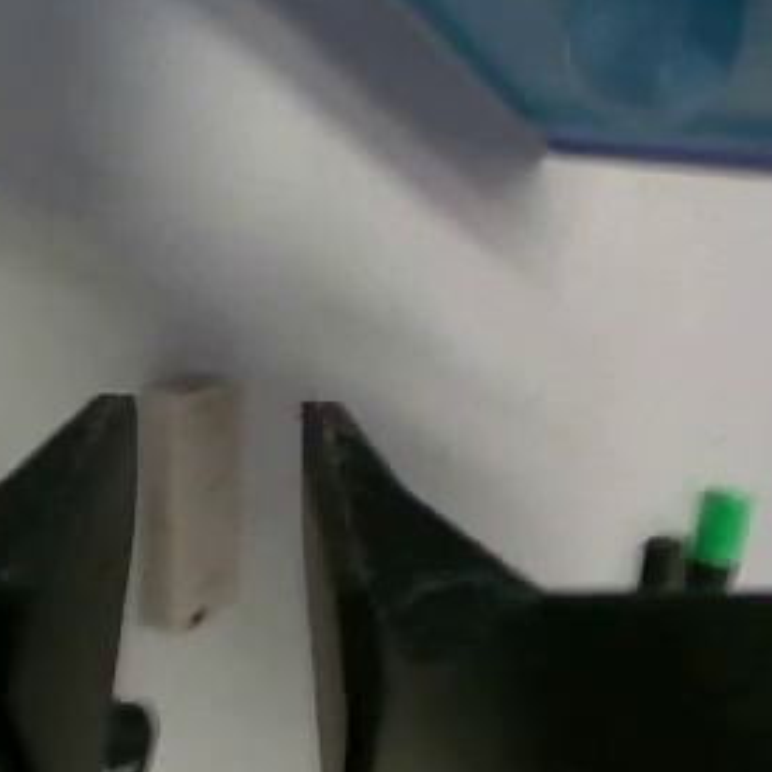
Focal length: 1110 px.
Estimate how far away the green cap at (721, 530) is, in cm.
50.6
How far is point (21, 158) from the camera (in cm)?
20.4
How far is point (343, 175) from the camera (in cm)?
27.5
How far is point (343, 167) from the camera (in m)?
0.275
